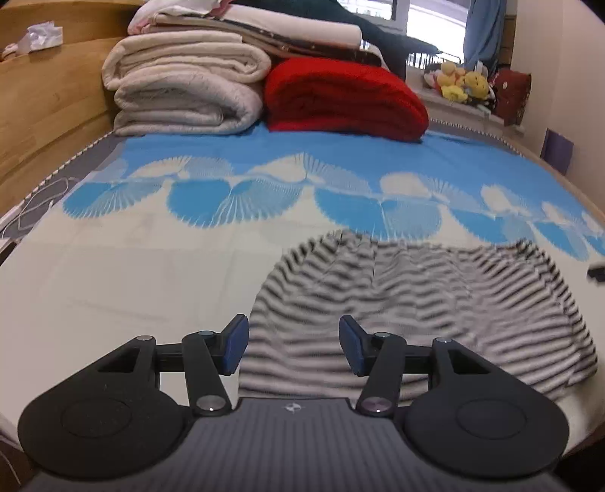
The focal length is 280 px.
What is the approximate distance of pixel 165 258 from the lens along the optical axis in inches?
14.93

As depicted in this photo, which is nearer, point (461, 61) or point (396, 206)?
point (396, 206)

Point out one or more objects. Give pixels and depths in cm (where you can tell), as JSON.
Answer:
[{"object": "red blanket", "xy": [341, 98], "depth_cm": 78.3}, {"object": "headboard", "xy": [48, 94]}]

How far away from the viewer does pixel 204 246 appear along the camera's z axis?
40.5 cm

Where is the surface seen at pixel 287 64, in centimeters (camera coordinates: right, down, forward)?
(-3.0, -61.6, 77.3)

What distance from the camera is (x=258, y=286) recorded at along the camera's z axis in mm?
353

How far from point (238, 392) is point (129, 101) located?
97.7 cm

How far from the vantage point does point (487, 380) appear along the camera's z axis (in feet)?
0.196

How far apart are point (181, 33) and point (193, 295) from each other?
0.875 metres

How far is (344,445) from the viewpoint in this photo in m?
0.047

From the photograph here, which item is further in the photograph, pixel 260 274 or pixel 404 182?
pixel 404 182

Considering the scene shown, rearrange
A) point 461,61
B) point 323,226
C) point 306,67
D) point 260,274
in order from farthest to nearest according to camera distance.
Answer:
1. point 461,61
2. point 306,67
3. point 323,226
4. point 260,274

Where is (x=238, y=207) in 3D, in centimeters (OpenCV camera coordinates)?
(-10.2, -8.0, 48.3)

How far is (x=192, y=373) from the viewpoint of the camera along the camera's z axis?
7.2cm

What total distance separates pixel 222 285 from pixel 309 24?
903mm

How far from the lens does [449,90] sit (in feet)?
3.910

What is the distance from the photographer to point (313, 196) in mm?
528

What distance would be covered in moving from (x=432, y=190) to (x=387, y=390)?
0.654m
